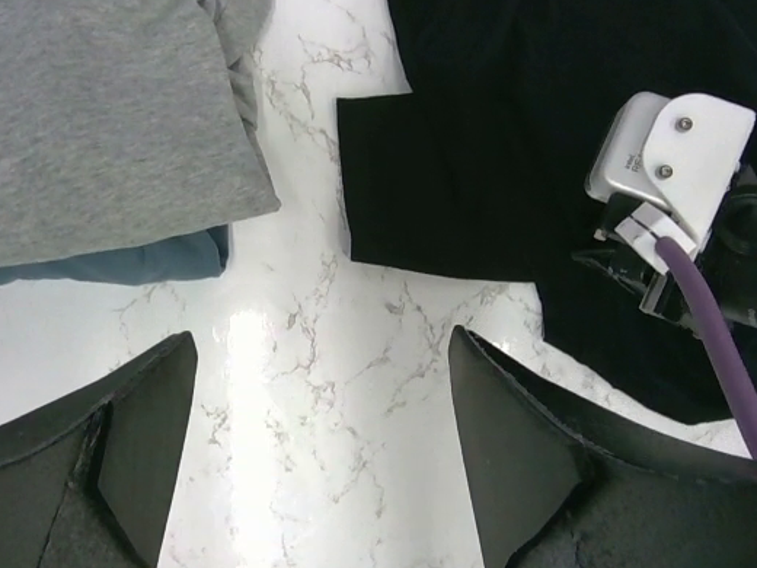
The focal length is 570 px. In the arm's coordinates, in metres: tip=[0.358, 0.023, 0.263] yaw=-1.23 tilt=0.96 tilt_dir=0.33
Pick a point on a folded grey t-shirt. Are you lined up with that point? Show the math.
Folded grey t-shirt: at (25, 85)
Going straight down, the gripper lands at: (321, 330)
Gap right in the image ≈ -0.148 m
Gap up in the image ≈ 0.126 m
Image right, in the arm's axes = (cos(yaw), sin(yaw)) = (cos(-1.23), sin(-1.23)) = (0.334, -0.942)
Image up, in the arm's axes = (-sin(yaw), cos(yaw)) = (0.942, 0.334)
Move = gap right × image right + gap up × image up = -0.148 × (0.334, -0.942) + 0.126 × (0.942, 0.334) = (0.069, 0.181) m
Goal = tip + move = (0.358, 0.023) + (0.069, 0.181) = (0.427, 0.204) m
Length of the move = √(0.069² + 0.181²) = 0.194 m
Lined up (within 0.02 m)? 0.194 ≥ 0.02, so no
